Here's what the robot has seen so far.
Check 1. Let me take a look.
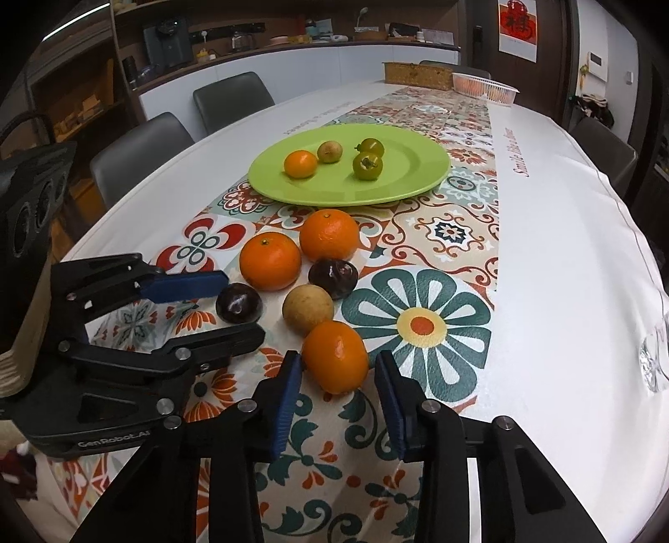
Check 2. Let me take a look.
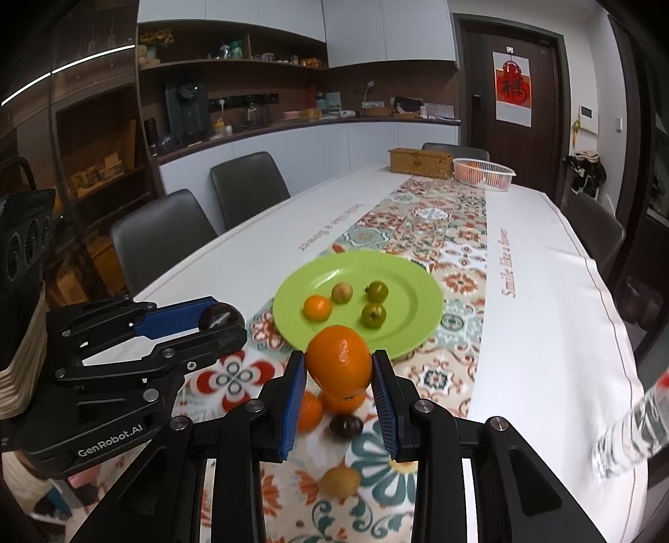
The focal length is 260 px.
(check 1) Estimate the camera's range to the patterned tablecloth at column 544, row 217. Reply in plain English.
As far as I can tell, the patterned tablecloth at column 544, row 217 is 19.7 cm from the camera.
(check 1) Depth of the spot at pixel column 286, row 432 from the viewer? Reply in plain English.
The spot at pixel column 286, row 432 has a depth from the camera of 7.6 cm.
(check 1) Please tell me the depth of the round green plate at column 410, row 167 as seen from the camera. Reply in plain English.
The distance from the camera to the round green plate at column 410, row 167 is 24.4 cm.
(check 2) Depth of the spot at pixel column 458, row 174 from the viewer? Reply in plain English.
The spot at pixel column 458, row 174 appears at a camera distance of 85.4 cm.
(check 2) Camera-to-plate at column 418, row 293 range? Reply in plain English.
The plate at column 418, row 293 sits 33.0 cm from the camera.
